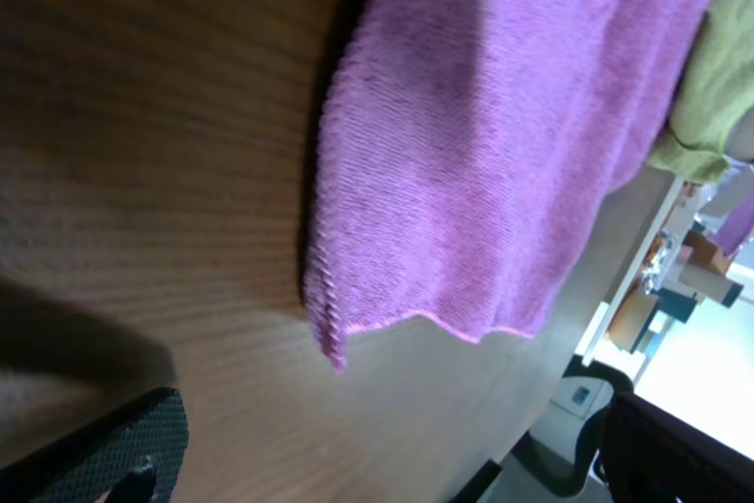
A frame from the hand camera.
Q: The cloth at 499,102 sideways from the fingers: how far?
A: Right 3 cm.
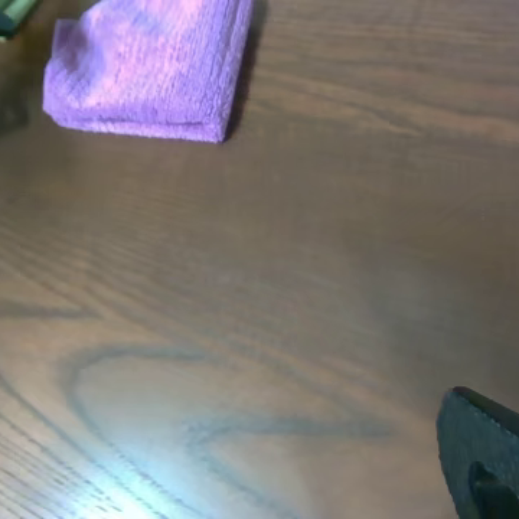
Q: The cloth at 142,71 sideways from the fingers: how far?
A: Left 4 cm.
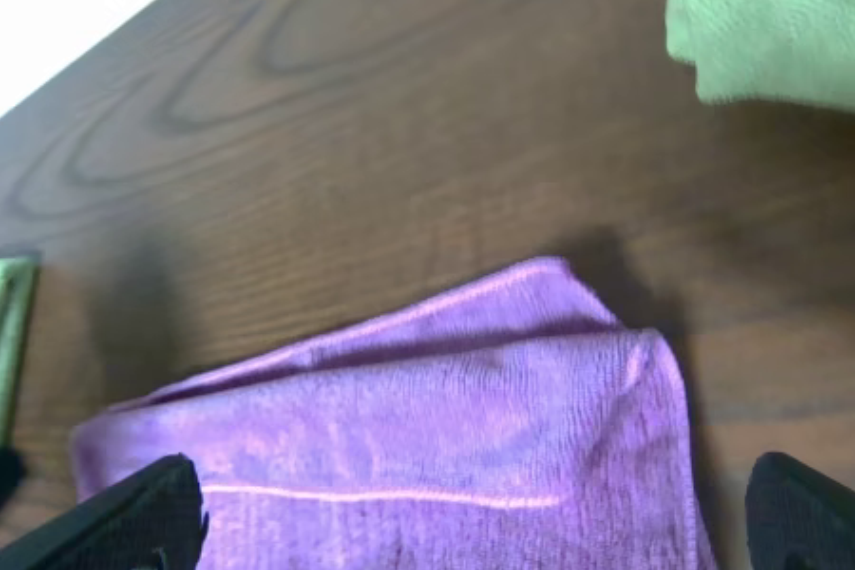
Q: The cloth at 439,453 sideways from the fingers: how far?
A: Left 1 cm.
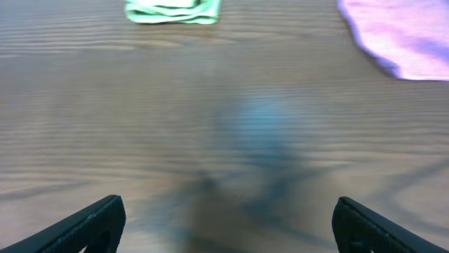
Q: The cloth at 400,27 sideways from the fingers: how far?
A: Right 24 cm.
